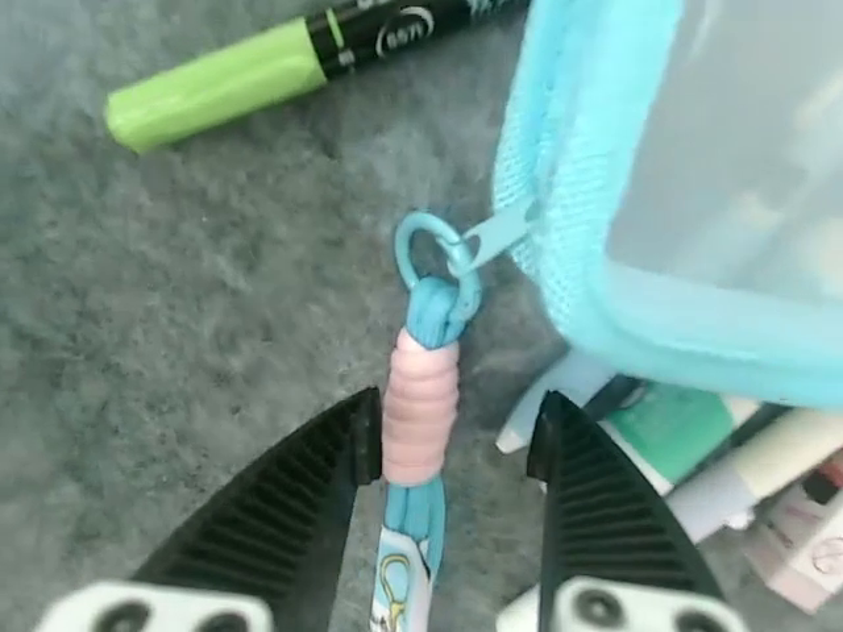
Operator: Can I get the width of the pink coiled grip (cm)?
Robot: 1.6 cm
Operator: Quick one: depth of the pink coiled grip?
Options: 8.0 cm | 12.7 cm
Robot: 12.7 cm
